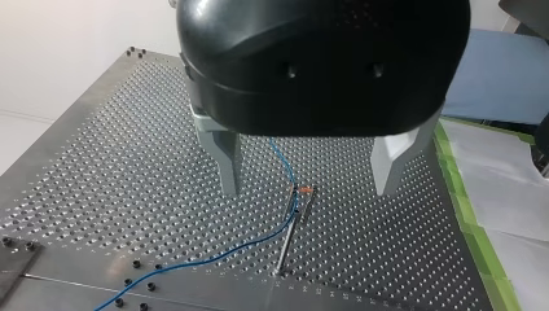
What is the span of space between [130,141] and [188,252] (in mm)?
284

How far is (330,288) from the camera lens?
0.574 m

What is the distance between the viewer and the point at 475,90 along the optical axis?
1196 mm

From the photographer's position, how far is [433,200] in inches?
31.01

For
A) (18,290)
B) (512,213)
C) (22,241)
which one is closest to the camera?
(18,290)

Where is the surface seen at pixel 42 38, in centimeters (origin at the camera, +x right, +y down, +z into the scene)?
(-91.7, -50.2, 152.6)

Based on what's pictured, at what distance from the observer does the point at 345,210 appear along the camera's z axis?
712 mm

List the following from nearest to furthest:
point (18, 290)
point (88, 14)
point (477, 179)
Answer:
point (18, 290), point (477, 179), point (88, 14)

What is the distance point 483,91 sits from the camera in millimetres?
1196

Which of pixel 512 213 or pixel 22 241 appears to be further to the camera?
pixel 512 213

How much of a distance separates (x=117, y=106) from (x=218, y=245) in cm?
42.1

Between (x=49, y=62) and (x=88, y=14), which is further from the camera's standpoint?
(x=49, y=62)

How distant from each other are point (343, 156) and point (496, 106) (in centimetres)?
60.1

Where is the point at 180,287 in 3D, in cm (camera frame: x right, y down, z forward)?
(-13.2, 16.0, 52.9)

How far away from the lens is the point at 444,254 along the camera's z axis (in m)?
0.673

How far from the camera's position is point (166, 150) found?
2.448 feet

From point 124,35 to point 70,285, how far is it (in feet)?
4.068

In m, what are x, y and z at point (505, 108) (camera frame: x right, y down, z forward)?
(0.660, -0.173, 1.151)

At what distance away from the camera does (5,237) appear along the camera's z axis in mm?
526

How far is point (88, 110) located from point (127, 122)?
0.084m

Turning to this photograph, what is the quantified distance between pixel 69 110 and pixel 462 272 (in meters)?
0.785

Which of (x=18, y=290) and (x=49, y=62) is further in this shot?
(x=49, y=62)

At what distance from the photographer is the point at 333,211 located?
2.308 feet
